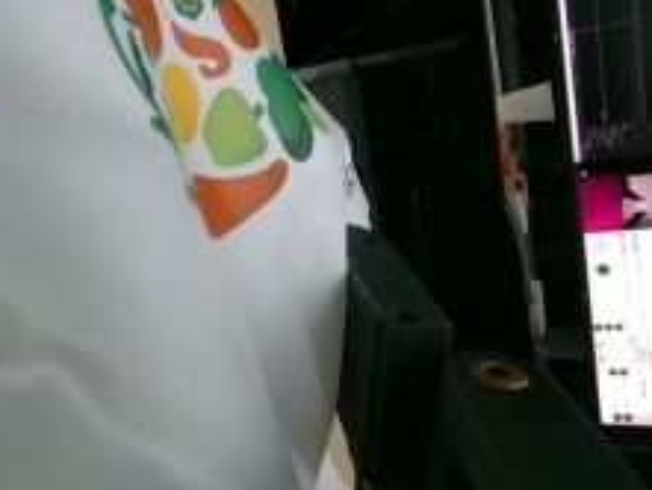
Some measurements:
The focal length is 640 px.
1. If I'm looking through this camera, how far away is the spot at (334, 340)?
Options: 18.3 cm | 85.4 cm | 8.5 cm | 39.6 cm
8.5 cm
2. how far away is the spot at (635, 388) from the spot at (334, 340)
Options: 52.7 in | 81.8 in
81.8 in
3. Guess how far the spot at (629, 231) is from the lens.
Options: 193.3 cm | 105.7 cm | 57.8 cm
193.3 cm
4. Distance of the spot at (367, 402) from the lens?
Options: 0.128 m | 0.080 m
0.080 m
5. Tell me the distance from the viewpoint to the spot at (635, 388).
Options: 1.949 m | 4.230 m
1.949 m
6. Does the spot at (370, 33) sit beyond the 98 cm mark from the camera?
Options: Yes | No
Yes
